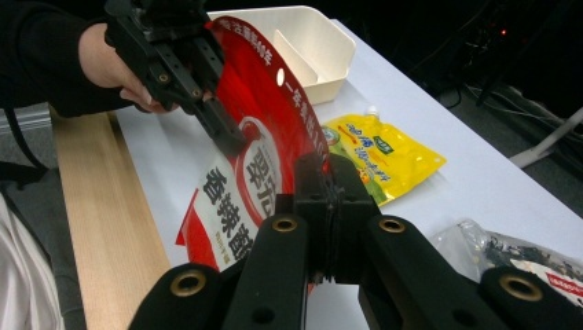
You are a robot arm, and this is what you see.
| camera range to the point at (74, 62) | 25.6 centimetres. |
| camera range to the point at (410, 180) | 37.4 centimetres. |
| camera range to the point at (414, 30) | 144.9 centimetres. |
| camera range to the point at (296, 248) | 6.3 centimetres. |
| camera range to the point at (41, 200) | 33.0 centimetres. |
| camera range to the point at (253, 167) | 17.6 centimetres. |
